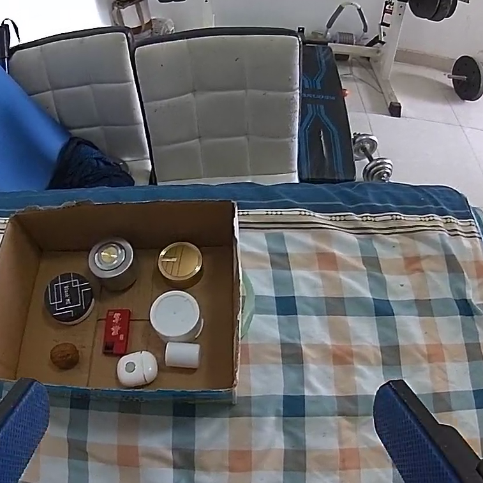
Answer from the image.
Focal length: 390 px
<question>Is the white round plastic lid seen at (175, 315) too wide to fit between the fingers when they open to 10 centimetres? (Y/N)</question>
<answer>N</answer>
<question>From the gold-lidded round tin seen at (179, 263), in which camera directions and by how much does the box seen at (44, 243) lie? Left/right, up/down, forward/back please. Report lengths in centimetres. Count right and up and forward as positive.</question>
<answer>[-22.5, 3.4, 4.2]</answer>
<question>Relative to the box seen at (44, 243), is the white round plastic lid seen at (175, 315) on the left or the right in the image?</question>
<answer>right</answer>
